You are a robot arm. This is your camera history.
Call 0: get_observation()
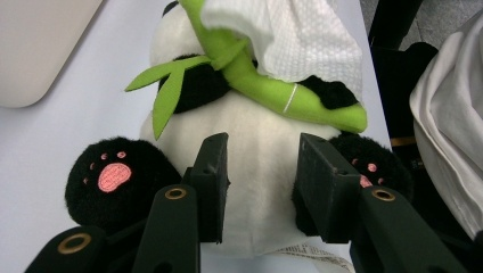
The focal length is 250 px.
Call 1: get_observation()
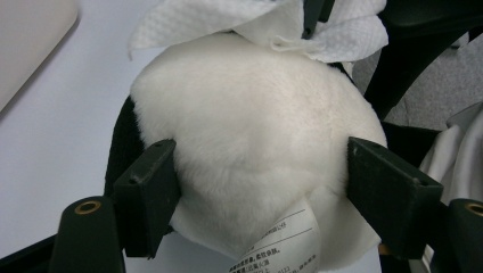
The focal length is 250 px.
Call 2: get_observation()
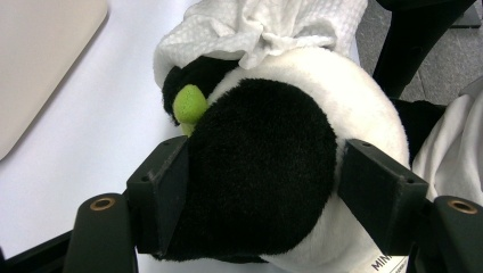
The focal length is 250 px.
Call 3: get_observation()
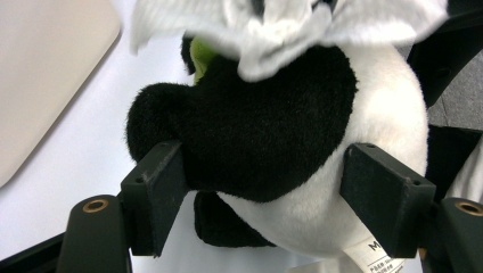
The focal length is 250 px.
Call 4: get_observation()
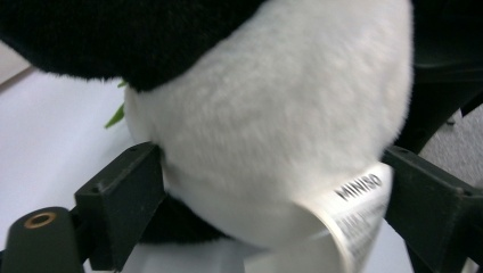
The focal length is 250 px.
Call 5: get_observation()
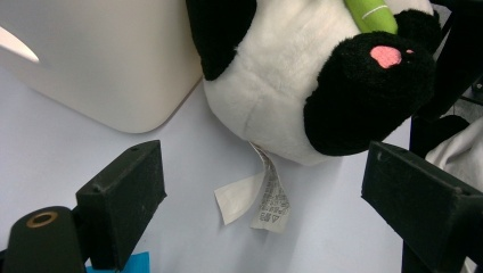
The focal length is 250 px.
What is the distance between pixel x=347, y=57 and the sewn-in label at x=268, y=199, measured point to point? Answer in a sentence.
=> The straight-line distance between pixel x=347, y=57 and the sewn-in label at x=268, y=199 is 125 mm.
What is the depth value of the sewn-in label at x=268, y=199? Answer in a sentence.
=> The sewn-in label at x=268, y=199 lies at roughly 199 mm from the camera.
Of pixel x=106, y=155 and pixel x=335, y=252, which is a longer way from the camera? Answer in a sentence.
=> As for pixel x=106, y=155 and pixel x=335, y=252, the farther away is pixel x=106, y=155.
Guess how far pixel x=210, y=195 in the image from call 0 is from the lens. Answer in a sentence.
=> The distance from the camera to pixel x=210, y=195 in the image from call 0 is 74 mm.
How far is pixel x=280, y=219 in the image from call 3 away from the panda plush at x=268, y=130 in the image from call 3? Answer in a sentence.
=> A string stretched from pixel x=280, y=219 in the image from call 3 to the panda plush at x=268, y=130 in the image from call 3 would measure 39 mm.
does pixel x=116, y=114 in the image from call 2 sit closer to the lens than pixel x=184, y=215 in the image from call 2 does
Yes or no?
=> No.
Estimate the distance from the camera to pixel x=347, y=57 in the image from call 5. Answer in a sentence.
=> The distance between the lens and pixel x=347, y=57 in the image from call 5 is 114 mm.
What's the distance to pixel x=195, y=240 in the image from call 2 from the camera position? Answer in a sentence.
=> The image puts pixel x=195, y=240 in the image from call 2 at a depth of 83 mm.
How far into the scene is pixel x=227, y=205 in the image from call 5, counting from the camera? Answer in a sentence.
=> From where the picture was taken, pixel x=227, y=205 in the image from call 5 is about 196 mm away.
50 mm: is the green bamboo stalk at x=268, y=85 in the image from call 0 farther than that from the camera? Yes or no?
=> Yes.
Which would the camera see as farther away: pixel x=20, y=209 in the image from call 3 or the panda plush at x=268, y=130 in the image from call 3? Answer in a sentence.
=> Depth comparison of pixel x=20, y=209 in the image from call 3 and the panda plush at x=268, y=130 in the image from call 3: the farther is pixel x=20, y=209 in the image from call 3.
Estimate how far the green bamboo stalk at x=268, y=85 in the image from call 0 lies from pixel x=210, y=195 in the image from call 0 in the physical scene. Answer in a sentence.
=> The segment joining pixel x=210, y=195 in the image from call 0 and the green bamboo stalk at x=268, y=85 in the image from call 0 has a length of 77 mm.
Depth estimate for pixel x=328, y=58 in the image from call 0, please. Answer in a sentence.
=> From where the picture was taken, pixel x=328, y=58 in the image from call 0 is about 131 mm away.
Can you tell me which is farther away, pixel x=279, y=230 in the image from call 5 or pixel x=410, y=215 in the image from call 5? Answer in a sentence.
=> In terms of distance to the camera, between pixel x=279, y=230 in the image from call 5 and pixel x=410, y=215 in the image from call 5 the larger belongs to pixel x=279, y=230 in the image from call 5.
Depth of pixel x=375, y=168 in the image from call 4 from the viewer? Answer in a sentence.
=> Relative to the camera, pixel x=375, y=168 in the image from call 4 sits at a depth of 79 mm.
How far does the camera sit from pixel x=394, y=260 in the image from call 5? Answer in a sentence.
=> The distance from the camera to pixel x=394, y=260 in the image from call 5 is 180 mm.
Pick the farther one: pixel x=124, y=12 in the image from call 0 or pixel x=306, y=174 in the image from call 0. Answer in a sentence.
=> For pixel x=124, y=12 in the image from call 0 versus pixel x=306, y=174 in the image from call 0, the deeper object is pixel x=124, y=12 in the image from call 0.
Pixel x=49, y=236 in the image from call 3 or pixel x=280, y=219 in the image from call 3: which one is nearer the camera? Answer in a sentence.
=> In the comparison between pixel x=49, y=236 in the image from call 3 and pixel x=280, y=219 in the image from call 3, the closer to the camera is pixel x=280, y=219 in the image from call 3.
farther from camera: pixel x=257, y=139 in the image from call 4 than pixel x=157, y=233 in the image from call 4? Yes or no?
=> No.
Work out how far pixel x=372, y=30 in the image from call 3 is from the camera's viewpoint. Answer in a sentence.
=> Measured from the camera, pixel x=372, y=30 in the image from call 3 is 75 mm away.
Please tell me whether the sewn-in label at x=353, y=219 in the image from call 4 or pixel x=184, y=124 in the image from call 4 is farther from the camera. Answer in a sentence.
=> For the sewn-in label at x=353, y=219 in the image from call 4 versus pixel x=184, y=124 in the image from call 4, the deeper object is pixel x=184, y=124 in the image from call 4.
